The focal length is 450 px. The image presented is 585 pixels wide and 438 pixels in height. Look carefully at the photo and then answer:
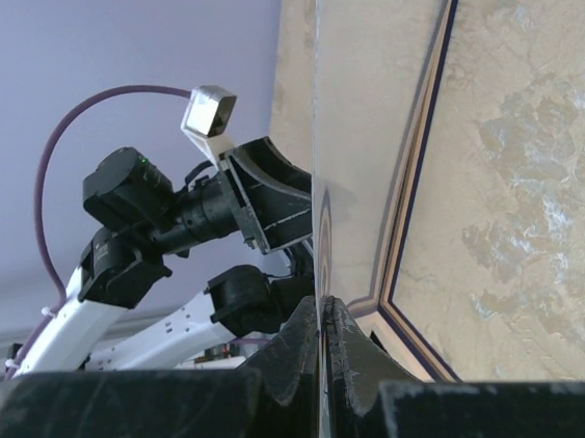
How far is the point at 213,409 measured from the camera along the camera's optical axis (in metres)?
0.032

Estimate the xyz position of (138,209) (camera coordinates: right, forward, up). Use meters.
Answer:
(-0.143, 0.434, 0.009)

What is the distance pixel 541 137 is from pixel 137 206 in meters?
0.342

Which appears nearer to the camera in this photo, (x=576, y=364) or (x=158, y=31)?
(x=576, y=364)

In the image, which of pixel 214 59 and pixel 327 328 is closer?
pixel 327 328

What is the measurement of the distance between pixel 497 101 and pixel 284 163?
0.220 m

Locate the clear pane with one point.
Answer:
(349, 128)

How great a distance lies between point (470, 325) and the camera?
1.164 feet

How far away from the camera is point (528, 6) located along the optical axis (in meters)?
0.278

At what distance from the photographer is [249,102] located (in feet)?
2.559

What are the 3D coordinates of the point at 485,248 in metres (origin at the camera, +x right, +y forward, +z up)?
(0.148, 0.333, -0.023)

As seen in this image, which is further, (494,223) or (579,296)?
(494,223)

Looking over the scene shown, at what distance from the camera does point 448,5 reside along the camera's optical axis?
347 millimetres

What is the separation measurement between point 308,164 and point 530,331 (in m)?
0.413

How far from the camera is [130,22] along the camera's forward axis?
0.665 metres

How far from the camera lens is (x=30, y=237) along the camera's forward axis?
779 mm

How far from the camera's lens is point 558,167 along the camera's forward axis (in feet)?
0.876

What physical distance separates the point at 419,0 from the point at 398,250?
0.227m
